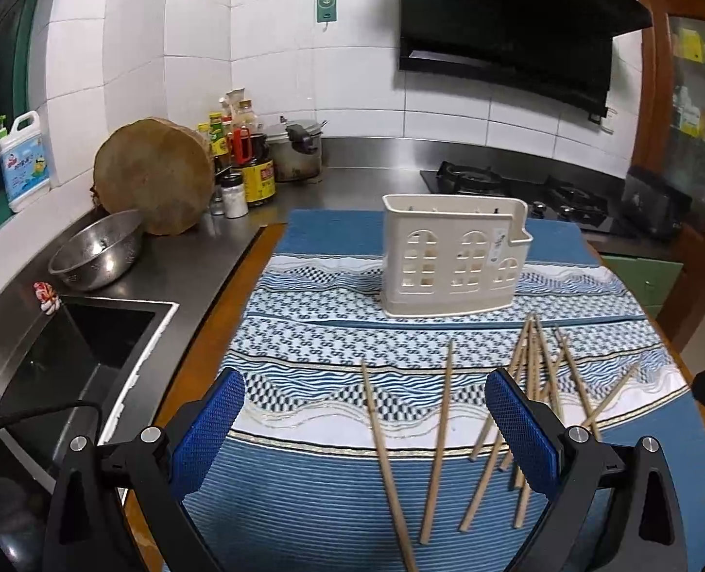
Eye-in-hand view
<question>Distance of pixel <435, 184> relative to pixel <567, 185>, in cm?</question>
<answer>Around 54.5cm.</answer>
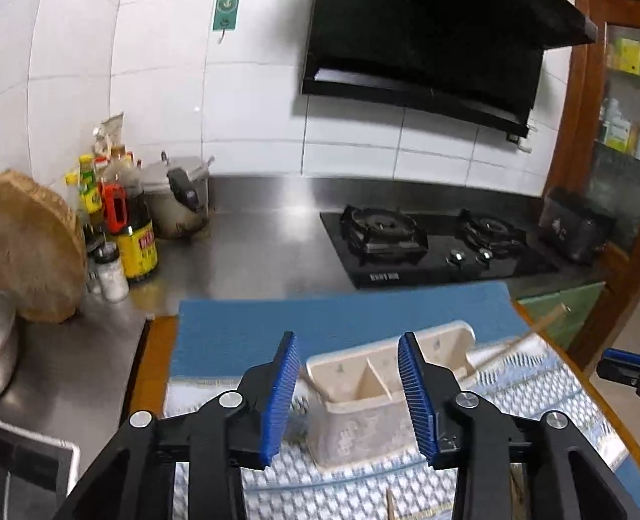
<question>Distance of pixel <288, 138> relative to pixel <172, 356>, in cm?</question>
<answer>Around 74.3cm.</answer>
